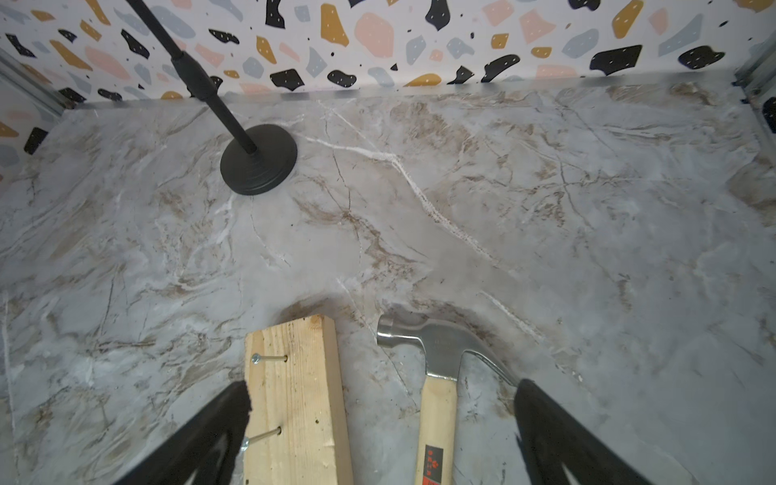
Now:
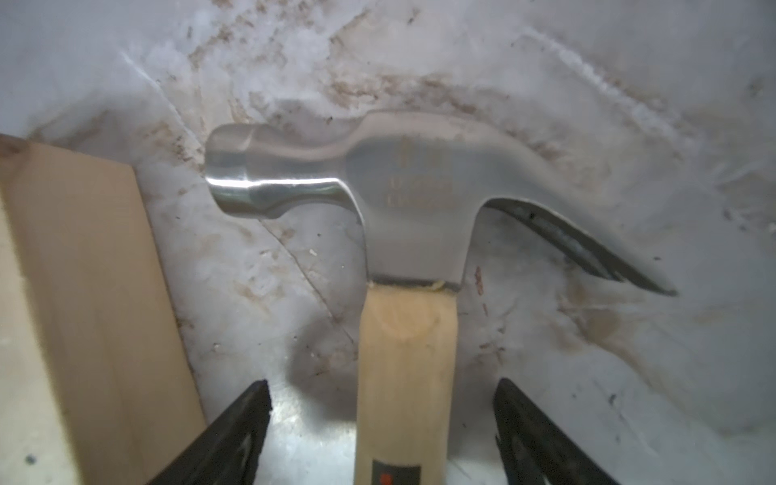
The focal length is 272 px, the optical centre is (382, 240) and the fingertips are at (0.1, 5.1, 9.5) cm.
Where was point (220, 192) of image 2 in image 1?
[380, 337]
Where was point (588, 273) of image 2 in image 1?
[508, 384]
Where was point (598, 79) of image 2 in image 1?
[506, 310]
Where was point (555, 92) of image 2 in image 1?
[491, 313]
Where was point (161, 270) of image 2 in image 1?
[339, 364]
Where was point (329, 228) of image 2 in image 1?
[408, 354]
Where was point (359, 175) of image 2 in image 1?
[425, 337]
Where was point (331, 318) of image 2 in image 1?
[407, 392]
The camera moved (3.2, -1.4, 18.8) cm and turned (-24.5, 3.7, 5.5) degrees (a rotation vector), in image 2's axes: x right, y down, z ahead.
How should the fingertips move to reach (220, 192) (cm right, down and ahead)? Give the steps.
Same point in image 1: (380, 337)
Lens distortion: small
With the camera's turn undone = (380, 337) rotated by (24.5, -3.7, -5.5) degrees = (366, 218)
Parallax in x = 366 − 220 = 146 px
Pixels from centre = 366 − 382 = -16 px
Depth = (focal length × move right − pixels from centre × move ahead) / parallax = (272 × 3.2 − (-16) × 18.8) / 146 = (870.4 − (-300.8)) / 146 = 1171.2 / 146 = 8.0 cm
Right of the camera = (x − centre x) × depth / focal length = (220 − 382) × 8.0 / 272 = -4.8 cm
Down from the camera = (y − centre y) × depth / focal length = (192 − 240) × 8.0 / 272 = -1.4 cm
Offset = (right, down, depth) − fingertips = (-4.8, -1.4, 8.0) − (0.1, 5.1, 9.5) = (-4.9, -6.5, -1.5) cm
Would closing now pinch that exact spot? no
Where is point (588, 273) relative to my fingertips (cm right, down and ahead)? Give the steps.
Same point in image 1: (508, 384)
Lens distortion: small
With the camera's turn undone = (508, 384) rotated by (24.5, -3.7, -5.5) degrees = (481, 245)
Parallax in x = 481 − 588 = -107 px
Pixels from centre = 481 − 382 = 99 px
Depth = (focal length × move right − pixels from centre × move ahead) / parallax = (272 × 3.2 − 99 × 18.8) / (-107) = (870.4 − 1861.2) / (-107) = -990.8 / (-107) = 9.3 cm
Right of the camera = (x − centre x) × depth / focal length = (588 − 382) × 9.3 / 272 = 7.0 cm
Down from the camera = (y − centre y) × depth / focal length = (273 − 240) × 9.3 / 272 = 1.1 cm
Offset = (right, down, depth) − fingertips = (7.0, 1.1, 9.3) − (0.1, 5.1, 9.5) = (6.9, -4.0, -0.2) cm
Would closing now pinch that exact spot? no
